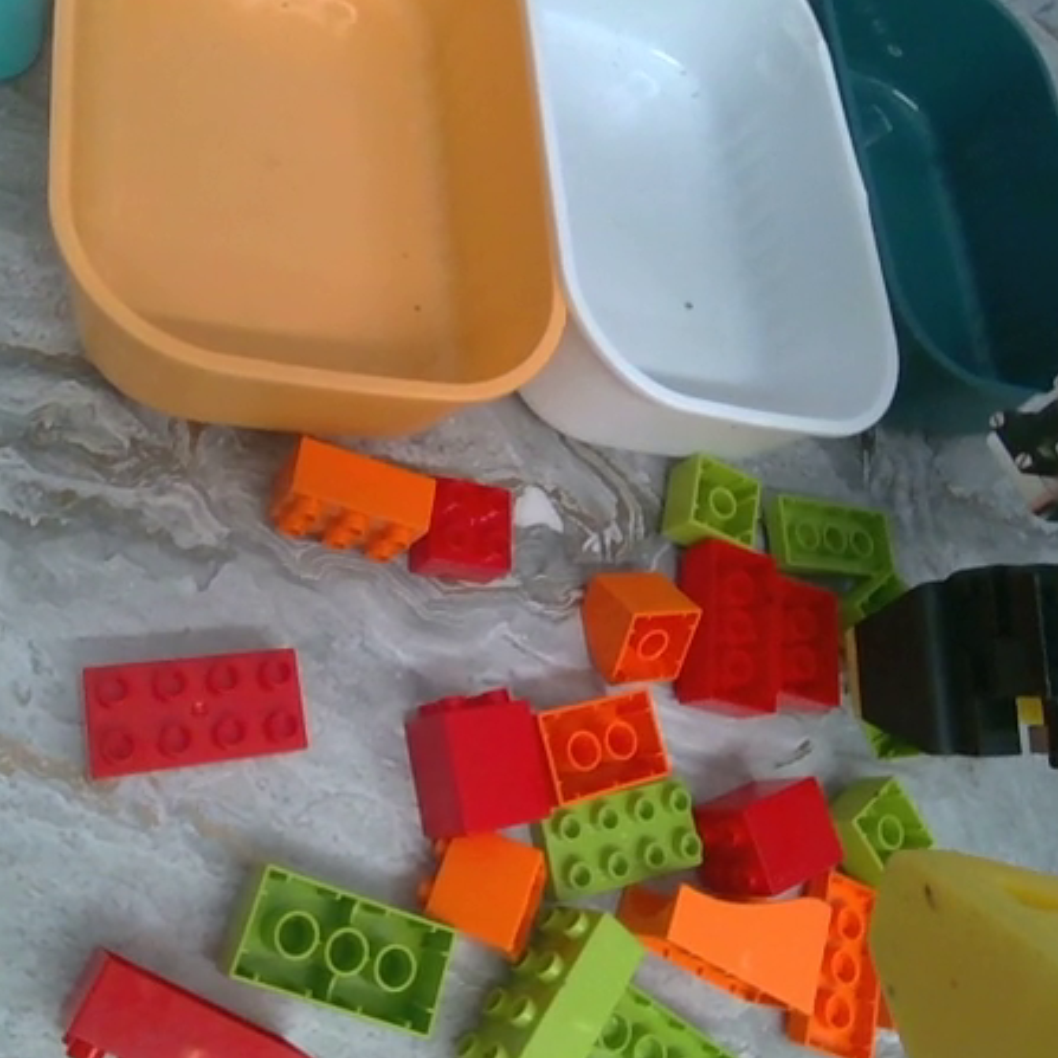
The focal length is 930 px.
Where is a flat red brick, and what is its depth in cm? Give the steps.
Location: (195, 708)
Endpoints: (86, 725), (302, 696)
Size in pixels = sqrt((302 - 86)^2 + (725 - 696)^2) = 218 px
Actual size ≈ 6.3 cm
Depth = focal length * actual size / size in pixels = 930 * 6.3 / 218 = 26.9 cm
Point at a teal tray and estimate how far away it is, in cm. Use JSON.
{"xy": [957, 200], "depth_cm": 52.1}
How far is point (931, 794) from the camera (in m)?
0.403
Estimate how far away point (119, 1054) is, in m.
0.231
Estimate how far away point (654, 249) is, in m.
0.424
